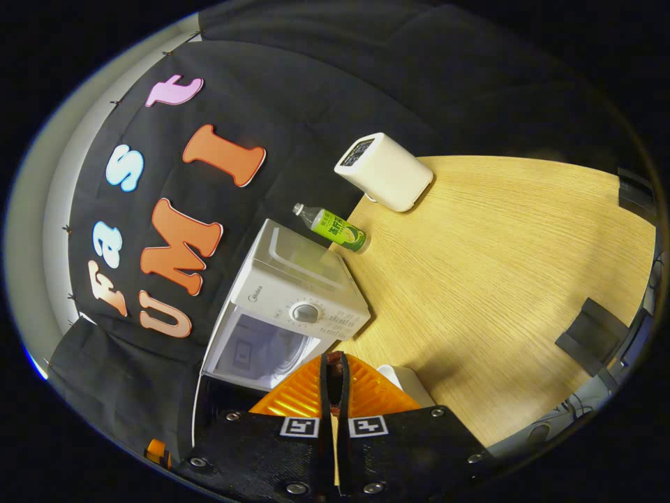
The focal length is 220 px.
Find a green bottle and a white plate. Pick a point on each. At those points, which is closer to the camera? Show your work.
Green bottle: pixel (335, 228), depth ~ 51.3 cm
White plate: pixel (406, 381), depth ~ 21.7 cm
Comparison: 21.7 < 51.3
Answer: white plate
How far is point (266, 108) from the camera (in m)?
0.606
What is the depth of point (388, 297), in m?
0.407
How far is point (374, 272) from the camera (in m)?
0.487
